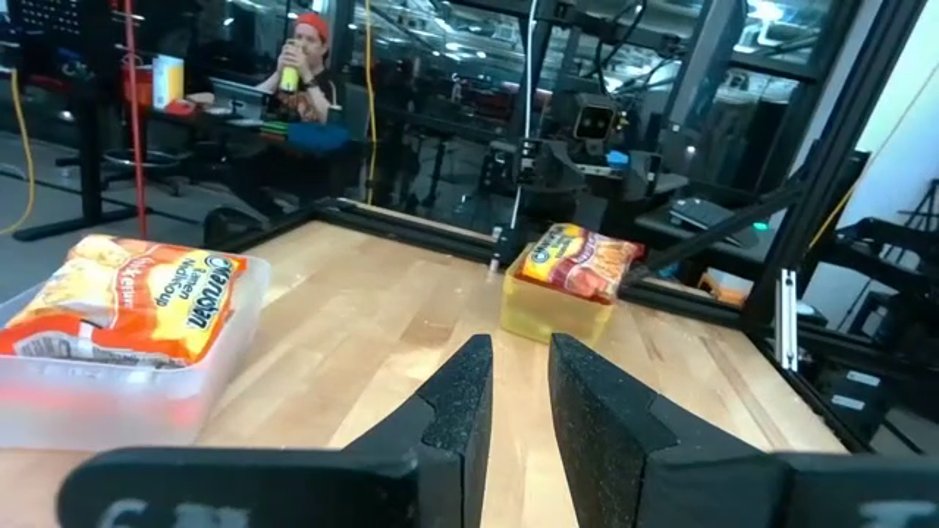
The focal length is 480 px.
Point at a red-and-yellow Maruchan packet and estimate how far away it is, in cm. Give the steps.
Location: (578, 261)
Opposite edges: (532, 247), (620, 274)
Size in the image = sqrt((620 - 532)^2 + (274 - 247)^2) = 92 px
Actual size: about 10.5 cm
Depth = focal length * actual size / size in the image = 480 * 10.5 / 92 = 54.8 cm
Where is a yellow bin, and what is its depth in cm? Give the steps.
Location: (543, 313)
Opposite edges: (503, 280), (597, 341)
Size in the image = sqrt((597 - 503)^2 + (341 - 280)^2) = 112 px
Actual size: about 12.7 cm
Depth = focal length * actual size / size in the image = 480 * 12.7 / 112 = 54.4 cm
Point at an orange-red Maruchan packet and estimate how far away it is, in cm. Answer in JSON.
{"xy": [128, 308], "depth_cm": 29.2}
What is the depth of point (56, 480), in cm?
26.5
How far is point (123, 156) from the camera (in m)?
2.956
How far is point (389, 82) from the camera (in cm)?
315.6
